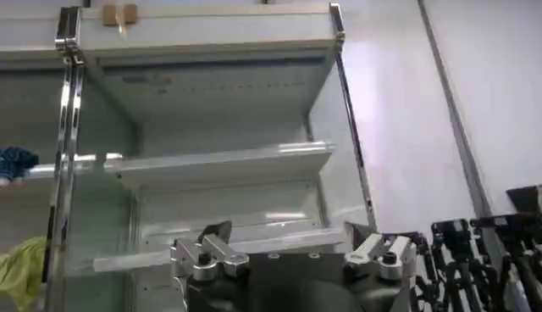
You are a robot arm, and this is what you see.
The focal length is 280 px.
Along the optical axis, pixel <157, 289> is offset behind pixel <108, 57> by 19.2 cm.
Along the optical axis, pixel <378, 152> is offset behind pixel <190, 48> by 77.5 cm.
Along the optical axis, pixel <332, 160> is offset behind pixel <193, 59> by 17.3 cm.
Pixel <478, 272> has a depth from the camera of 118.8 cm.
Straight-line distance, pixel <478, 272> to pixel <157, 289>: 139.1 cm.
